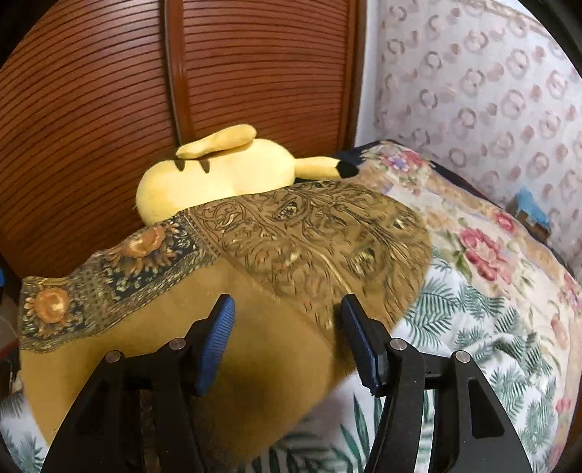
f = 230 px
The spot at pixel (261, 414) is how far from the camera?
I'd say 2.9 in.
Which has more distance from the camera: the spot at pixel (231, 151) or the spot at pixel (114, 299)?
The spot at pixel (231, 151) is deeper.
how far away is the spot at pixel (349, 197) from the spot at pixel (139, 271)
Roughly 6.3 in.
